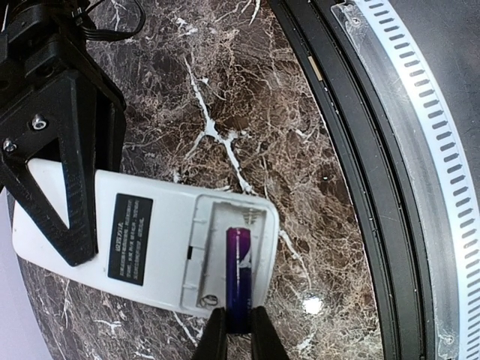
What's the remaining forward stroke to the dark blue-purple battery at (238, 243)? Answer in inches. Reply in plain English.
About 0.5 inches.

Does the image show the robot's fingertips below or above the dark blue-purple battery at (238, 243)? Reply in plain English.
In the image, the robot's fingertips are below the dark blue-purple battery at (238, 243).

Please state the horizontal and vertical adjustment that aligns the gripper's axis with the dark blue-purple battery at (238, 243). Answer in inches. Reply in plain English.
It needs 0.0 inches left and 1.1 inches up.

